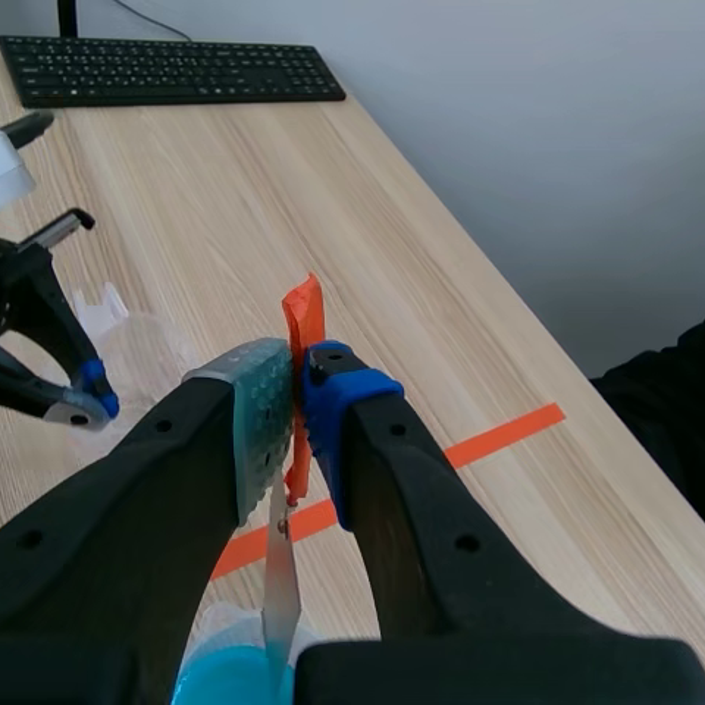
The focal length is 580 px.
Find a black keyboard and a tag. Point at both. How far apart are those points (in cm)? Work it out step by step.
Black keyboard: at (171, 66), depth ~ 70.4 cm
Tag: at (304, 316), depth ~ 12.3 cm
Gap in the image plane ~ 40.4 cm
Depth gap = 70.4 - 12.3 = 58.1 cm
Distance = sqrt(gap in the image plane**2 + depth gap**2) = sqrt(40.4**2 + 58.1**2) = 70.8 cm
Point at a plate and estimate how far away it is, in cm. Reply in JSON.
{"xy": [225, 676], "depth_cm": 33.1}
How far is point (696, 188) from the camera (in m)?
0.88
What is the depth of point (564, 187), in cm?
92.9
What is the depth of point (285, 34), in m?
0.85
